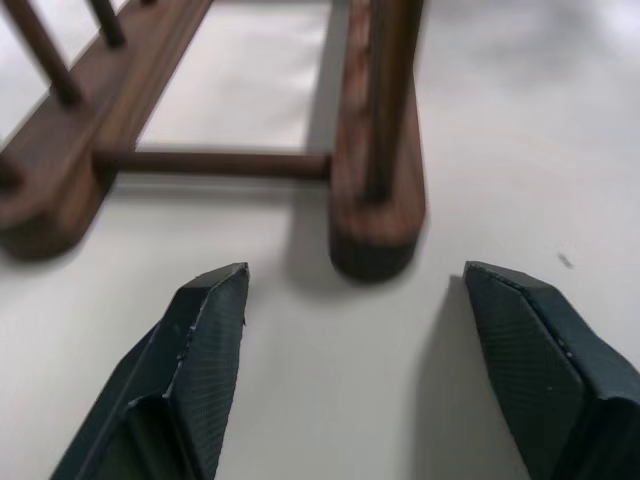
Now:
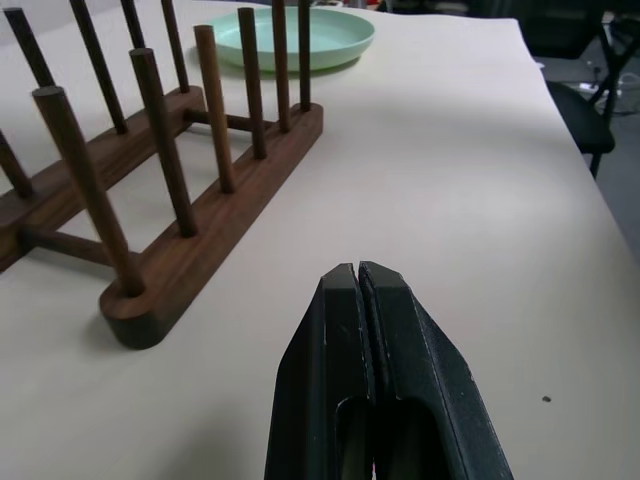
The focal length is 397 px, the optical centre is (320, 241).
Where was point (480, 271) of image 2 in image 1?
[568, 120]
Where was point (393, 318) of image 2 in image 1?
on the gripper
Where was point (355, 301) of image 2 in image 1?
on the gripper
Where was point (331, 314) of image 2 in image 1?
on the gripper
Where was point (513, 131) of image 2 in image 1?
out of view
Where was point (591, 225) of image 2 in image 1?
out of view
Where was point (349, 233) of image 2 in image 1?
hidden
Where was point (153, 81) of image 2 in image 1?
out of view
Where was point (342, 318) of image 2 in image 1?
on the gripper
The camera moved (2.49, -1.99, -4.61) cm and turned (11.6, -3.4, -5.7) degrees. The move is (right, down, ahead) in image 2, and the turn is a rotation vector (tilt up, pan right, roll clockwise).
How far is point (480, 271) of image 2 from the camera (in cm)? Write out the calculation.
Same point in image 1: (568, 120)
Lens distortion: small
Corrected for the turn = (568, 120) rotated by (-11.6, 3.4, 5.7) degrees = (600, 227)
Parallax in x = 600 - 480 = 120 px
Pixels from centre = 600 - 320 = 280 px
Depth = (focal length · move right - pixels from centre · move ahead) / parallax = (397 · 2.49 - 280 · (-4.61)) / 120 = (988.53 - (-1290.8)) / 120 = 2279.33 / 120 = 19.0 cm
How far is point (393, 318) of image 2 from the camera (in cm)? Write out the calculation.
Same point in image 1: it moves with the camera, so can't triangulate
Estimated depth ≈ 7.2 cm
